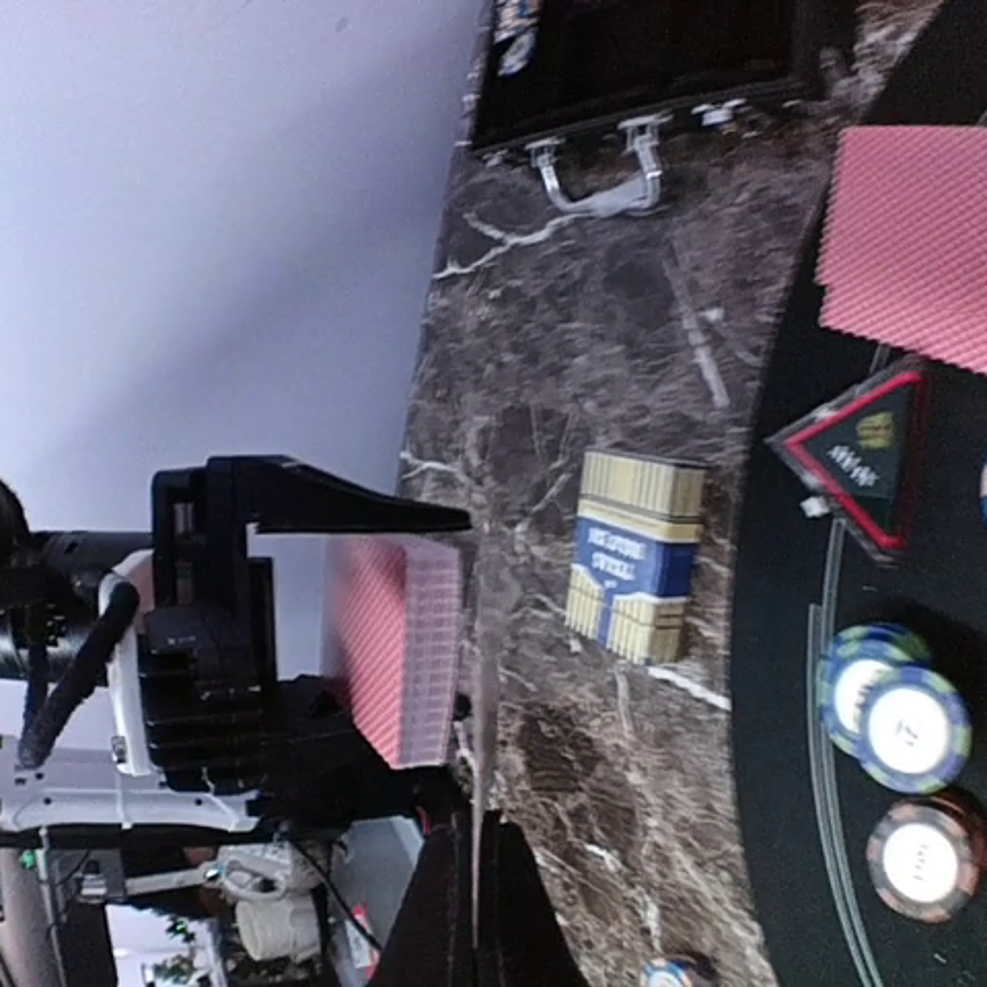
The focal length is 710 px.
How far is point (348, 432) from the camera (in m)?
0.65
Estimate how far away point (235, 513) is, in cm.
20.2
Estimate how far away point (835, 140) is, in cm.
22.2
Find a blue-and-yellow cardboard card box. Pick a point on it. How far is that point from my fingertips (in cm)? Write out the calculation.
Where the fingertips would meet: pixel (475, 852), depth ≈ 9.4 cm
Blue-and-yellow cardboard card box: pixel (640, 502), depth ≈ 29.8 cm
Ahead = object depth - fingertip depth = 29.8 - 9.4 = 20.4 cm
Right of the fingertips ≈ 7.2 cm
Down from the fingertips ≈ -4.9 cm
Distance = √(ahead² + right² + down²) = √(20.4² + 7.2² + (-4.9)²) = 22.2 cm
